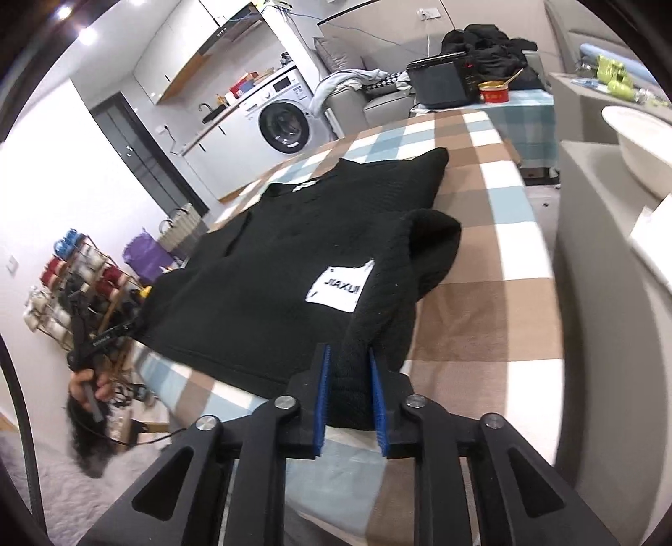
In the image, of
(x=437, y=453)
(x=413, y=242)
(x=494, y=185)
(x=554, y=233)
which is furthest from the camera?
(x=554, y=233)

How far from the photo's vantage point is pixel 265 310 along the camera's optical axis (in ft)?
0.80

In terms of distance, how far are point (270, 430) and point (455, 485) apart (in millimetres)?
51

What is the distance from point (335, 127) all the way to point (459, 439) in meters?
2.01

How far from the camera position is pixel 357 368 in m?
0.11

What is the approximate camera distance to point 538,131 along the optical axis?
61.4 cm

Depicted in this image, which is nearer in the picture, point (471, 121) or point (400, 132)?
point (471, 121)

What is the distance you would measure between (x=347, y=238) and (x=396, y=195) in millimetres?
80

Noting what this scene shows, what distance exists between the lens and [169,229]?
4.744ft

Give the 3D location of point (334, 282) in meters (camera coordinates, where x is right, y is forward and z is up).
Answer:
(-0.012, 0.224, 0.006)

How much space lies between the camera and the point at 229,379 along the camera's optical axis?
0.711ft

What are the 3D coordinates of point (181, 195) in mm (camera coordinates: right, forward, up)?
(-2098, 2591, 1196)

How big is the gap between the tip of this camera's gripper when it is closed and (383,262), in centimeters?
5.8

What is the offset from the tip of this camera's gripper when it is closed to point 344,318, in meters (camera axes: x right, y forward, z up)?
(-0.004, 0.067, 0.014)

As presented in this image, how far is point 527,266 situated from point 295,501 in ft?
0.80

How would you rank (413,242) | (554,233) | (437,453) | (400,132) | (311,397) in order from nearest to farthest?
(437,453), (311,397), (413,242), (400,132), (554,233)

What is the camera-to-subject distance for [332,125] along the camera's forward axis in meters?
1.63

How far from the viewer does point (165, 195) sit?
2.41 meters

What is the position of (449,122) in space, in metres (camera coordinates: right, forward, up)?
(0.209, 0.416, 0.345)

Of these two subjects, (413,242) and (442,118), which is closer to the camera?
(413,242)

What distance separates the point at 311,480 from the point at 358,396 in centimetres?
8.9

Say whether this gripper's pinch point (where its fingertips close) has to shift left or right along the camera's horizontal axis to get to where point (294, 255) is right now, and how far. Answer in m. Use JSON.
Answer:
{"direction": "left", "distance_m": 0.059}

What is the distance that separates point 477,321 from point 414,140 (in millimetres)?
392

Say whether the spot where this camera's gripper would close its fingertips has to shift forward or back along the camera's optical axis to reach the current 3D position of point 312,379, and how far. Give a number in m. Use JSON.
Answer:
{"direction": "back", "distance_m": 0.038}

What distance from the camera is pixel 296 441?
63mm

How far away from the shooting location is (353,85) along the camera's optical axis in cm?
127.7

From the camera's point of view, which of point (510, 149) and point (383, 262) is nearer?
point (383, 262)
